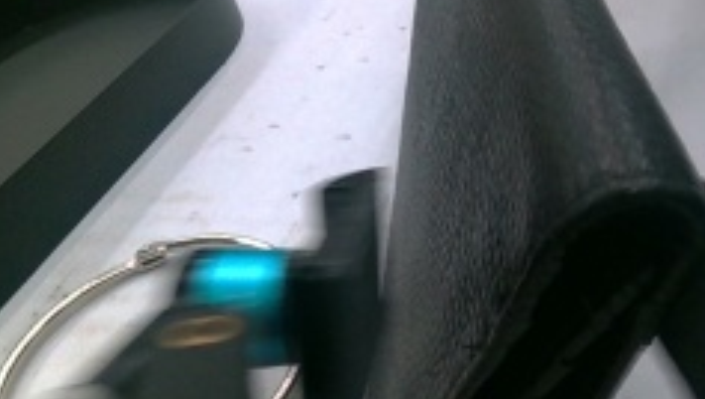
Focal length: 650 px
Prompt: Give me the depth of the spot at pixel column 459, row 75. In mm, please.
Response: 113 mm

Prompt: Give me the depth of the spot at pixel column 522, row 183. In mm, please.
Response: 78 mm

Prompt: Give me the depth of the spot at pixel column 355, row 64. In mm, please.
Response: 279 mm

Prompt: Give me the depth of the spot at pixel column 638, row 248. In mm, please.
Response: 73 mm

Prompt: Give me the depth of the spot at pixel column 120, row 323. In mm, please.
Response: 198 mm

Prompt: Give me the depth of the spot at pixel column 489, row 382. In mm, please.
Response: 87 mm

